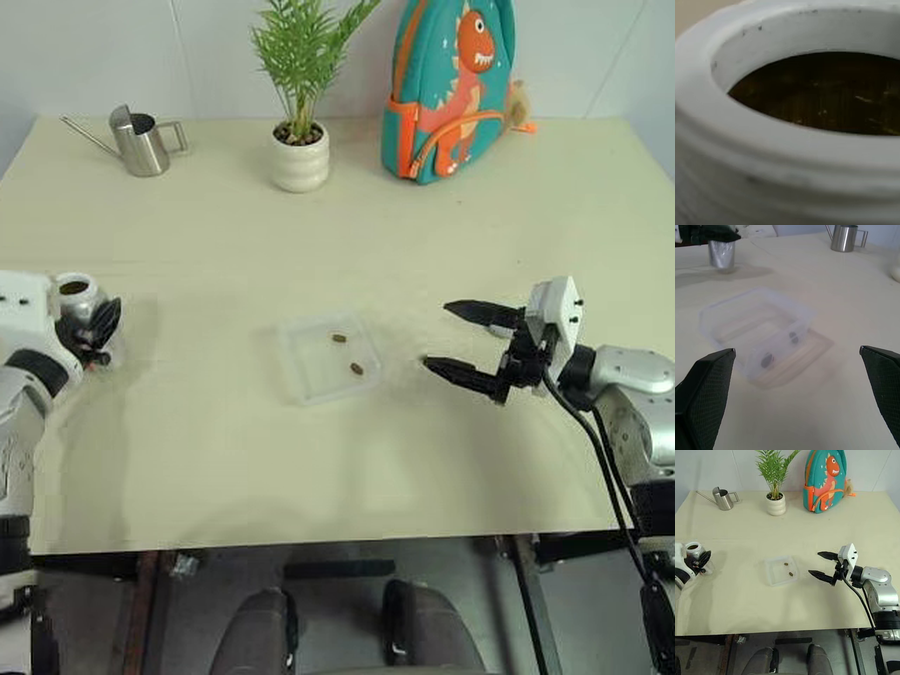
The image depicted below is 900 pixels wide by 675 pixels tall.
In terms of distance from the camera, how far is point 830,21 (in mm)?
69

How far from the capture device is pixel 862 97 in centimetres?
7.8

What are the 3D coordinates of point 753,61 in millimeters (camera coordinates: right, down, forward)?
(-5, -8, 69)

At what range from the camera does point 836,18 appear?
0.069 m

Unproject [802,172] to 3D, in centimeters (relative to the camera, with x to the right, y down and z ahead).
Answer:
(0.2, 0.8, 5.8)

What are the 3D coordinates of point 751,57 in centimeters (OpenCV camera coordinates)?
(-0.5, -0.8, 6.9)

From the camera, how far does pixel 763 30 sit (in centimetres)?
6.7

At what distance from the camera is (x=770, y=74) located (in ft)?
0.241

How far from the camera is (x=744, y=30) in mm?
65

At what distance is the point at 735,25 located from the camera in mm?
65

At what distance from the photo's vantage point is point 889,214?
0.058 meters

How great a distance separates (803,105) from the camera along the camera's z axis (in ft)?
0.258
